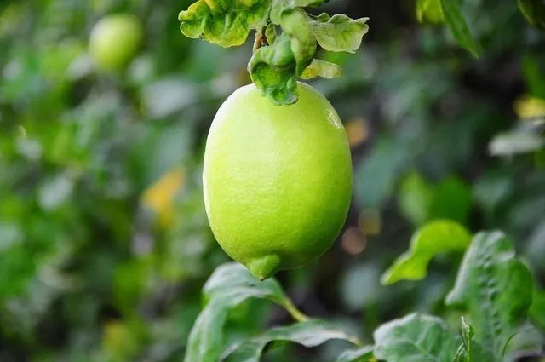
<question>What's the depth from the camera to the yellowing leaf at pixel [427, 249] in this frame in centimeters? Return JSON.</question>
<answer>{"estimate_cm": 65.4}</answer>
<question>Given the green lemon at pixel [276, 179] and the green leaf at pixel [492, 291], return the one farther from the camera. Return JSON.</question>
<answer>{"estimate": "green leaf"}</answer>
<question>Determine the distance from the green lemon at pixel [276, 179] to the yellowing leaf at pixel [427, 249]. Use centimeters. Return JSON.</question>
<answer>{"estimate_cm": 16.1}</answer>
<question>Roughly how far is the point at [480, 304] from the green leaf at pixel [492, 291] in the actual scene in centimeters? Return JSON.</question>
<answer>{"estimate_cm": 0.8}</answer>
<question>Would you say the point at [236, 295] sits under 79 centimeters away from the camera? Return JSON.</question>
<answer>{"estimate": true}</answer>
